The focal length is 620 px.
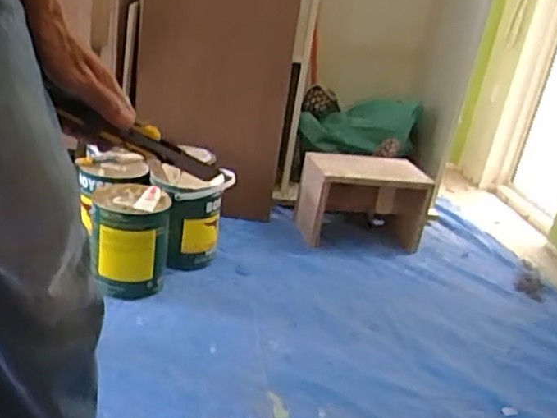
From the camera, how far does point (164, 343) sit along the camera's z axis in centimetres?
118.8

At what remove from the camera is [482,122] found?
8.639 feet

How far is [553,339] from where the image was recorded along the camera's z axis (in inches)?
59.47

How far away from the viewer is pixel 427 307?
60.84 inches

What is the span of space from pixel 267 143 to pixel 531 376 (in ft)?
2.87

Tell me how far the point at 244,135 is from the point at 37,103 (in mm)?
1278

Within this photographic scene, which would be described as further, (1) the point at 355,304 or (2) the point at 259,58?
(2) the point at 259,58

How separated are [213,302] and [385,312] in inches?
16.42

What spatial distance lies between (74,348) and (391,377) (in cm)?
78.2

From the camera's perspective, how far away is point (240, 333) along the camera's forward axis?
4.168 ft

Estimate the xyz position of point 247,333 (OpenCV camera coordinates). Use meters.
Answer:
(-0.066, 0.258, 1.270)

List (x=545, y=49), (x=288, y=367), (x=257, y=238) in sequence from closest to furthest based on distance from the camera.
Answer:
1. (x=288, y=367)
2. (x=257, y=238)
3. (x=545, y=49)

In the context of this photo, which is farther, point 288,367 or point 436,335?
point 436,335

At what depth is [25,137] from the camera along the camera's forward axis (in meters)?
0.47

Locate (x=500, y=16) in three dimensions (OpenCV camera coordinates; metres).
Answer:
(0.821, -0.713, 2.513)

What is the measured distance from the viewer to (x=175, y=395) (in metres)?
1.04

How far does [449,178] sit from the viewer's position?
8.703ft

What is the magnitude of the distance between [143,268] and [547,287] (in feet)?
3.67

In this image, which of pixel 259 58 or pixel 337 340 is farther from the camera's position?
pixel 259 58

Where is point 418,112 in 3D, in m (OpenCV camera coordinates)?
(0.444, -0.303, 2.108)

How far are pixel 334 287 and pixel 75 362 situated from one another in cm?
101.0

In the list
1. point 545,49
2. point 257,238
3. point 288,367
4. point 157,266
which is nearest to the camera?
point 288,367

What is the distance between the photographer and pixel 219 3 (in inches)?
70.53
